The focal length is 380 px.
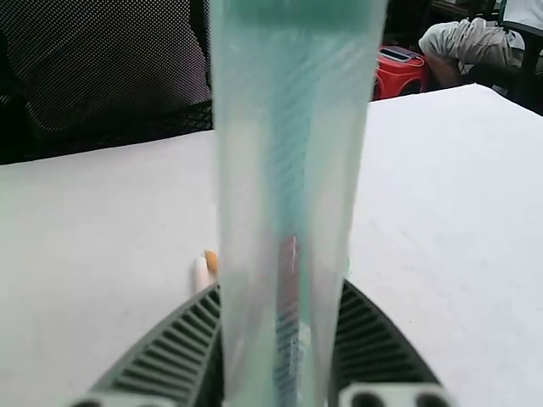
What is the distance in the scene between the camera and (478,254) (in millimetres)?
369

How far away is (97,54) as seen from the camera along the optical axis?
543 mm

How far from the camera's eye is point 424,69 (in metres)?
1.636

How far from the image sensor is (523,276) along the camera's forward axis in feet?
1.143

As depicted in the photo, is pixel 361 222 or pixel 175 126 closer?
pixel 361 222

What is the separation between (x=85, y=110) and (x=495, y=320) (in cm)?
60.8

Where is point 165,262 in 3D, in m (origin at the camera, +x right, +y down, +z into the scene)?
(-0.095, 0.053, 0.341)

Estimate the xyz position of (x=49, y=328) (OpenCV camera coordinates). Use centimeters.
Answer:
(-16.4, 9.2, 28.3)

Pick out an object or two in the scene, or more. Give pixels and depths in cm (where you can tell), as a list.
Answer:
- pouch (297, 144)
- table (94, 247): 35.1 cm

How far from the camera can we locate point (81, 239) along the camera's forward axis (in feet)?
1.174

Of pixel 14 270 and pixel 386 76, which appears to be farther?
pixel 386 76

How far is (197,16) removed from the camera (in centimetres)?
57.0

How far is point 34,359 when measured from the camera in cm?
26.3

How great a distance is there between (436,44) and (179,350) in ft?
5.704

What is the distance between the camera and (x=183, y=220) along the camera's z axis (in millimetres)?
387

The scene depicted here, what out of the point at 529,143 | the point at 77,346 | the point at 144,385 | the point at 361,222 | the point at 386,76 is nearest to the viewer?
the point at 144,385

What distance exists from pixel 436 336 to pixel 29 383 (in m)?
0.289

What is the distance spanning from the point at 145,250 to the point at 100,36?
34.1cm
